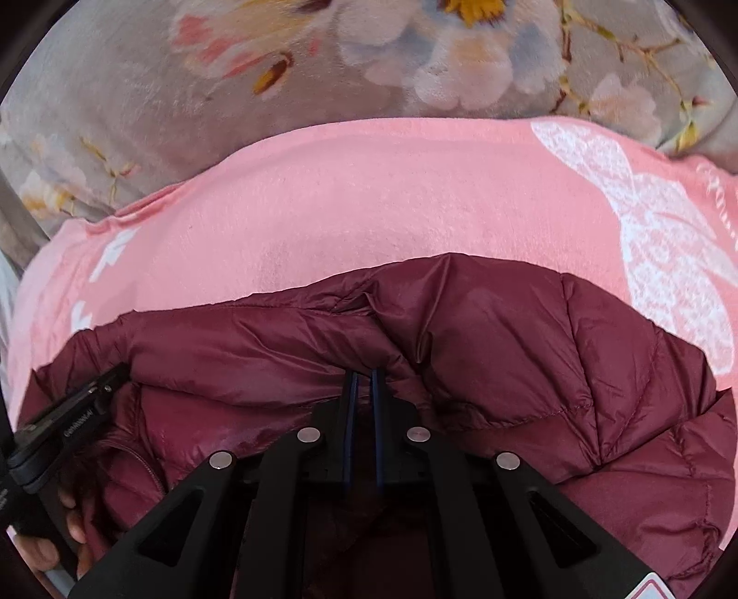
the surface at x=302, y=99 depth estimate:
22.3 centimetres
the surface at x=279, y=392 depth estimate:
10.9 centimetres
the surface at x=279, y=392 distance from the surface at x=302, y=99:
27.1 centimetres
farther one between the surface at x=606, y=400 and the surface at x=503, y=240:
the surface at x=503, y=240
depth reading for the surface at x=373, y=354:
11.1 centimetres
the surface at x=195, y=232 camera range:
20.0 centimetres
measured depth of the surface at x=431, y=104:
23.4 centimetres
